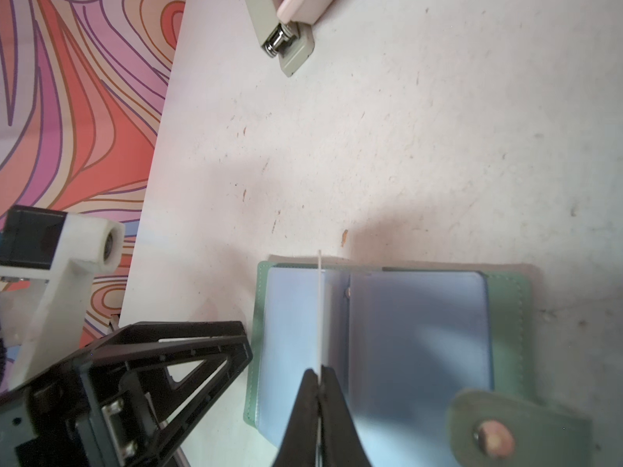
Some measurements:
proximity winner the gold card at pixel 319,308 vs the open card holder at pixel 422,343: the open card holder
